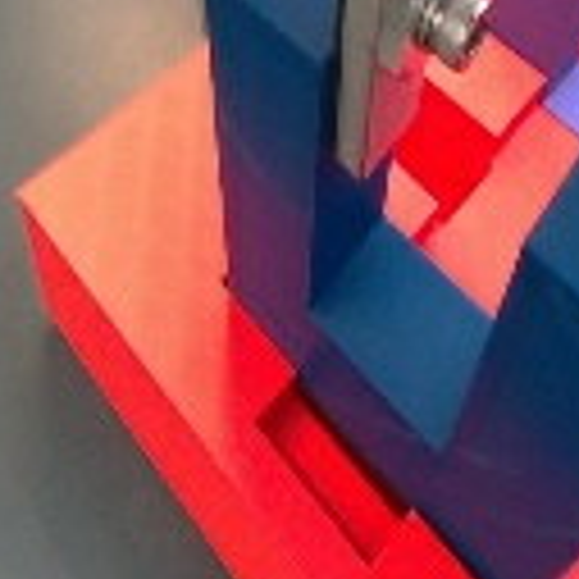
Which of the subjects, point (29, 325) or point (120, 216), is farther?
point (29, 325)

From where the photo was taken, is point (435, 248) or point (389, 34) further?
point (435, 248)

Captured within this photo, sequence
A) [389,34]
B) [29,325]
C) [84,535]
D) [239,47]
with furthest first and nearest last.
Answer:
[29,325] → [84,535] → [239,47] → [389,34]

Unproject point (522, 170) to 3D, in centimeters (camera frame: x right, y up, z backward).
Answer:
(8.3, 3.2, -25.5)

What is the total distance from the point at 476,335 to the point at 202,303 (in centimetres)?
7.7

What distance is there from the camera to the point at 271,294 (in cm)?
18.7

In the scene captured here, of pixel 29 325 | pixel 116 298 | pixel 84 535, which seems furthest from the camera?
pixel 29 325

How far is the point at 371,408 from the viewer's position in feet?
0.59

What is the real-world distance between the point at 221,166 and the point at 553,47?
148 millimetres

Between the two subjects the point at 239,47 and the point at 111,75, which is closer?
the point at 239,47

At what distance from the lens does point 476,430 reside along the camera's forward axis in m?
0.15

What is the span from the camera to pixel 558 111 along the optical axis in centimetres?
26.9

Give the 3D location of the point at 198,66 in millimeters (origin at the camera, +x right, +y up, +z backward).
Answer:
(-33, 61, -252)

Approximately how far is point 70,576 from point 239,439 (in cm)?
7.5

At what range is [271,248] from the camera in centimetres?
17.4

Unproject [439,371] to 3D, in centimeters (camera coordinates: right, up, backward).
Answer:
(3.6, -1.5, -17.5)

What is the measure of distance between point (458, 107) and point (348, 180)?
112 millimetres

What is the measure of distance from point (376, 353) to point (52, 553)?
12.0 centimetres

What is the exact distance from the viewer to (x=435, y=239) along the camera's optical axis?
9.36 inches

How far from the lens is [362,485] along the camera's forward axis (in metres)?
0.20

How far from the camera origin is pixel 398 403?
17.2 cm

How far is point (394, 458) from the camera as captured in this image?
0.598 ft

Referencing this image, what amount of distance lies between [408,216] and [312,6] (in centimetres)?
10.8
